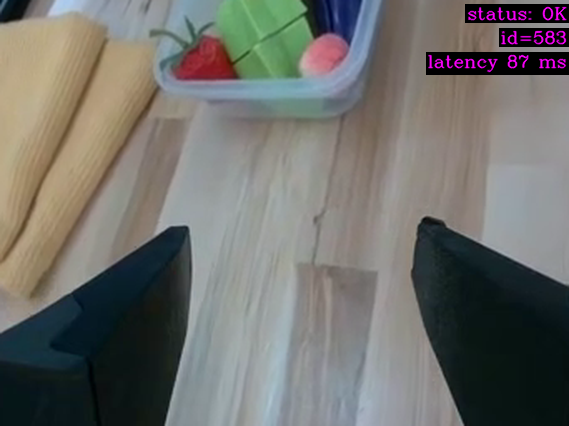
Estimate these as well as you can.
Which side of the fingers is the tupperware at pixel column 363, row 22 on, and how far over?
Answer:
44 millimetres right, roughly.
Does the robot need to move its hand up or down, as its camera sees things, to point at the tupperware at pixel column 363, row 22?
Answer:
It's up.
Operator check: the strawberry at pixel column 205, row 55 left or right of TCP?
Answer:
I'd say left.
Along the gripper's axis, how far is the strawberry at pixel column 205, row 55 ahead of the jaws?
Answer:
190 millimetres in the pointing direction.
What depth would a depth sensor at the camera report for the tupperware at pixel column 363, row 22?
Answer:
I'd say 258 millimetres.
